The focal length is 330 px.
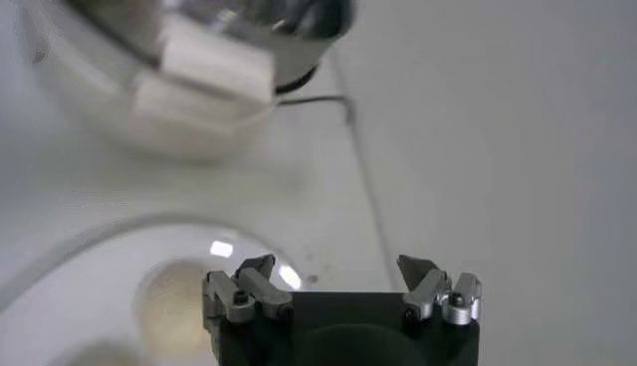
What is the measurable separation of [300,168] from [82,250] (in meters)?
0.250

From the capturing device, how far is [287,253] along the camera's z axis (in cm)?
38.2

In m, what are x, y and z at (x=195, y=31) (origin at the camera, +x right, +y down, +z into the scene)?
(-0.101, -0.122, 0.257)

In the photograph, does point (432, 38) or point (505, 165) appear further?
point (432, 38)

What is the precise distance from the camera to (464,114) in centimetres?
49.5

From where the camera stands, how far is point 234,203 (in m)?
0.370

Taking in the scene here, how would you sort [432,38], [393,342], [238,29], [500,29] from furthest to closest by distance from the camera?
1. [432,38]
2. [500,29]
3. [238,29]
4. [393,342]

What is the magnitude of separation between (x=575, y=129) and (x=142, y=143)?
47.6 cm

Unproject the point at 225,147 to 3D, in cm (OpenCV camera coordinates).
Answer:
(-11.7, -4.4, 39.3)

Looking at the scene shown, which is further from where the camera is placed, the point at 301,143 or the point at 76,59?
the point at 301,143

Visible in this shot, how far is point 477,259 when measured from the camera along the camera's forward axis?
44.4cm

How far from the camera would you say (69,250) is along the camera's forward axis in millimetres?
279

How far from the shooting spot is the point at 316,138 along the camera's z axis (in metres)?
0.467

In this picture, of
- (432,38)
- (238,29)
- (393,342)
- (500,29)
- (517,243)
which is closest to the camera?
(393,342)

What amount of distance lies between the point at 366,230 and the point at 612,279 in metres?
0.265

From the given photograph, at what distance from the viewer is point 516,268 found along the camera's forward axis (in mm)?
398

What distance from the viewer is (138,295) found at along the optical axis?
0.979ft

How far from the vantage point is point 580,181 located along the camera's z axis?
34.9cm

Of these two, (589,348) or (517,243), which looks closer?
(589,348)

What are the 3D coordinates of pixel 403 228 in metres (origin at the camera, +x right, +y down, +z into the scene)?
(0.123, 0.066, 0.492)

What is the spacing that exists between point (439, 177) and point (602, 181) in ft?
0.703

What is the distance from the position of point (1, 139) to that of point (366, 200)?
1.322 feet

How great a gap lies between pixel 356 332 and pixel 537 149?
372 mm
